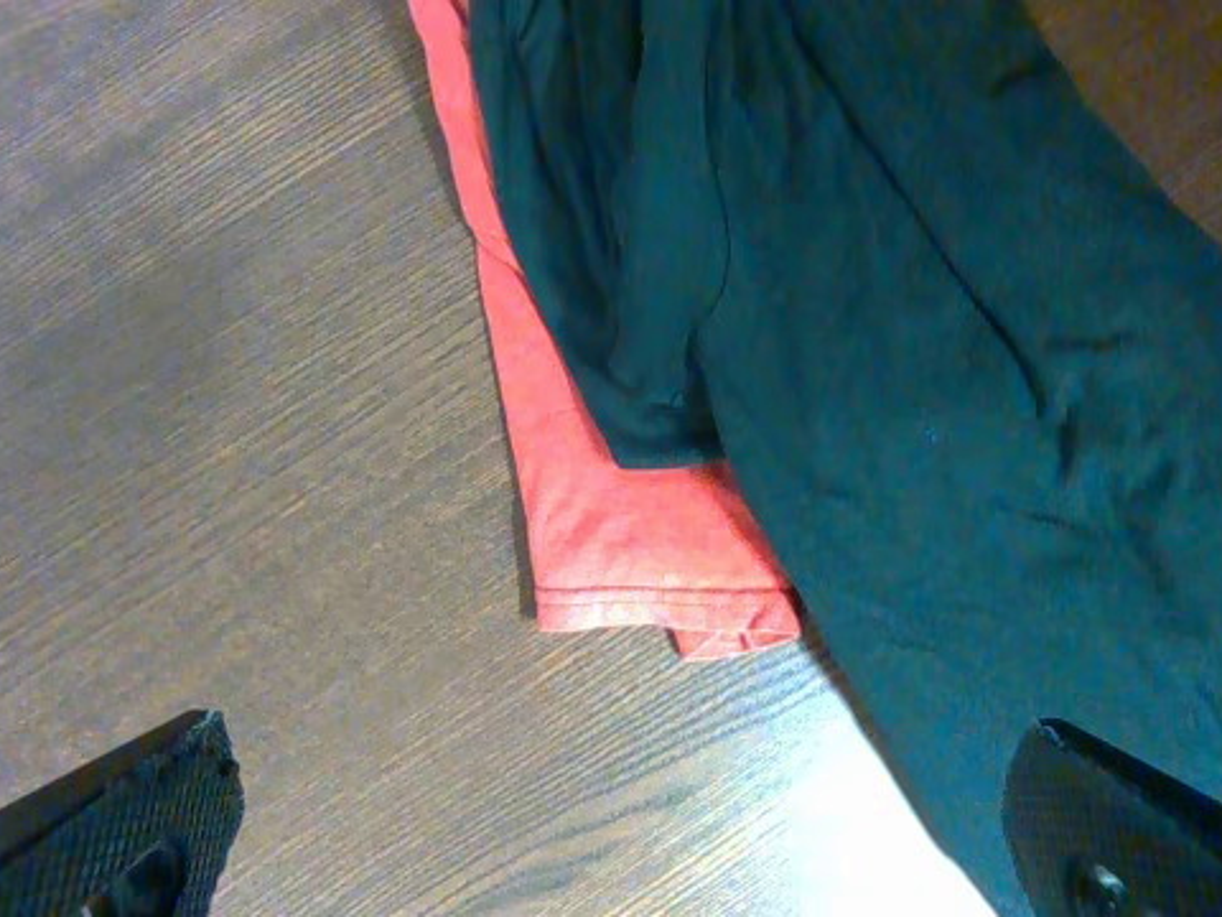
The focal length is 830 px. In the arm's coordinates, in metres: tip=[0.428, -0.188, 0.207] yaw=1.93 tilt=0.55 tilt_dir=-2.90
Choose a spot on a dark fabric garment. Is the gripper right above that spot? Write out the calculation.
Dark fabric garment: at (864, 255)
Spot straight below the gripper: (581, 619)
Offset right in the image ≈ 0.096 m
Offset up in the image ≈ 0.128 m
Image right, in the arm's axes = (cos(yaw), sin(yaw)) = (cos(1.93), sin(1.93)) = (-0.352, 0.936)
Image up, in the arm's axes = (-sin(yaw), cos(yaw)) = (-0.936, -0.352)
Move = offset right × image right + offset up × image up = 0.096 × (-0.352, 0.936) + 0.128 × (-0.936, -0.352) = (-0.154, 0.045) m
Goal = tip + move = (0.428, -0.188) + (-0.154, 0.045) = (0.274, -0.143) m
Distance to move = √((-0.154)² + 0.045²) = 0.160 m
Lined up (within 0.02 m)? 0.160 ≥ 0.02, so no
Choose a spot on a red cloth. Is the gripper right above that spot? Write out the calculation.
Red cloth: at (647, 551)
Spot straight below the gripper: (581, 619)
Offset right in the image ≈ 0.023 m
Offset up in the image ≈ 0.024 m
Image right, in the arm's axes = (cos(yaw), sin(yaw)) = (cos(1.93), sin(1.93)) = (-0.352, 0.936)
Image up, in the arm's axes = (-sin(yaw), cos(yaw)) = (-0.936, -0.352)
Move = offset right × image right + offset up × image up = 0.023 × (-0.352, 0.936) + 0.024 × (-0.936, -0.352) = (-0.031, 0.013) m
Goal = tip + move = (0.428, -0.188) + (-0.031, 0.013) = (0.397, -0.175) m
Distance to move = √((-0.031)² + 0.013²) = 0.034 m
Lined up (within 0.02 m)? 0.034 ≥ 0.02, so no
